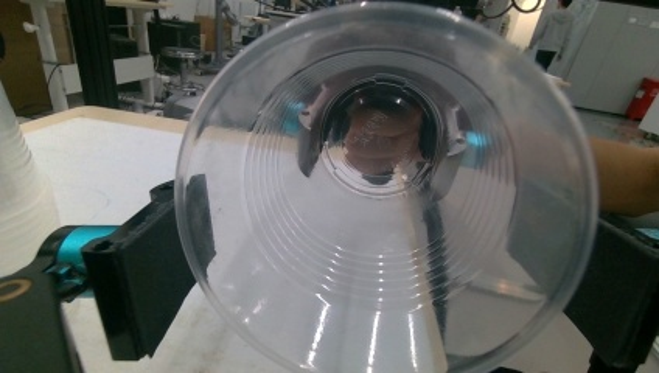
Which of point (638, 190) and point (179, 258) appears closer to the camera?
point (179, 258)

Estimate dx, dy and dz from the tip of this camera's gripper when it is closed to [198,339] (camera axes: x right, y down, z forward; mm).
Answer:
(-95, 92, 104)

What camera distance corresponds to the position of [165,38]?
3.08m

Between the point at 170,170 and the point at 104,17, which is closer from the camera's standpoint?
the point at 170,170

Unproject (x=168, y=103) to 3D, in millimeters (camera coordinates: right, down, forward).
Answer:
(-1019, -528, 2126)

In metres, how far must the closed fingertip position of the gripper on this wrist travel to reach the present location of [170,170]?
0.37

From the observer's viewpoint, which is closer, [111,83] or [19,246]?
[19,246]

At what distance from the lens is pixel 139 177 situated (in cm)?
39.2

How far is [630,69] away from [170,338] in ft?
18.02

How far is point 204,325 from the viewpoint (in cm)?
22.7

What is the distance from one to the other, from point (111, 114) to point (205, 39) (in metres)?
3.68

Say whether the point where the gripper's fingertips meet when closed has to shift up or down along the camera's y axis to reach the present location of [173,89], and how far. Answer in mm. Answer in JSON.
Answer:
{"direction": "up", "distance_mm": 847}

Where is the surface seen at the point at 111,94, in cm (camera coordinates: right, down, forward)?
(-79.6, -33.8, 122.0)

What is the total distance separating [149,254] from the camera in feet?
0.23

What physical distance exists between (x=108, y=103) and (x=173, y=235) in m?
1.41

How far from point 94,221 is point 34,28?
2.13m

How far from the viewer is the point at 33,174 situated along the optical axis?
0.17 meters

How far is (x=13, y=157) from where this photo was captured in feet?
0.53

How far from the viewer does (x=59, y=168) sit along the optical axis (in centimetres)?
38.4

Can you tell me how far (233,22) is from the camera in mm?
3754

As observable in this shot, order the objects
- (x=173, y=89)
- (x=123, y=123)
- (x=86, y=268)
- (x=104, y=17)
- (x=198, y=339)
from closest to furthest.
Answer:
1. (x=86, y=268)
2. (x=198, y=339)
3. (x=123, y=123)
4. (x=104, y=17)
5. (x=173, y=89)

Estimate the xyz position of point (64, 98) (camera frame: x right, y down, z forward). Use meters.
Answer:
(-1.506, -0.500, 1.900)

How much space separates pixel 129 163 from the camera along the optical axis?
1.377 feet

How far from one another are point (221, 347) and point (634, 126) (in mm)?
5464

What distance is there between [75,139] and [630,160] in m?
0.66

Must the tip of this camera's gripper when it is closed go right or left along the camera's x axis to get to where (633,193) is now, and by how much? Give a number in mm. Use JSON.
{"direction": "right", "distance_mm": 284}

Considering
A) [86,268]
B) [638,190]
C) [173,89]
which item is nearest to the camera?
[86,268]
